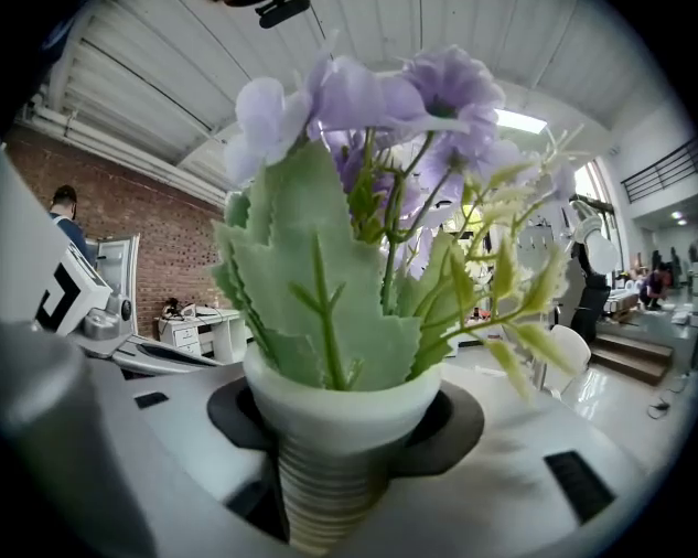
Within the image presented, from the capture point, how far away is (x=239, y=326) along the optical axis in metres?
2.302

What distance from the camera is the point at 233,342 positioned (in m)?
2.219

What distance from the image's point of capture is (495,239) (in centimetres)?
229.1

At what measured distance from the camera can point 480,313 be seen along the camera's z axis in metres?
2.390

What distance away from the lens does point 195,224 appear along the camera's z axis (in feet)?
6.283

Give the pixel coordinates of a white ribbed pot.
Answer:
[329, 484]

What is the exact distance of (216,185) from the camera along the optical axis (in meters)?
2.161

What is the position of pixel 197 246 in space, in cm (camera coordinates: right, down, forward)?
(-229.0, -48.5, 198.8)

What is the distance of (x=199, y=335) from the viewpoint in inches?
74.00

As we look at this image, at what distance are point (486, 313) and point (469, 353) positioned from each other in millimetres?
860

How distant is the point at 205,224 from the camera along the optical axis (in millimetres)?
2085

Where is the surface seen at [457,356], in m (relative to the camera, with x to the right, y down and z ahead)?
(1.500, 1.087, 1.969)
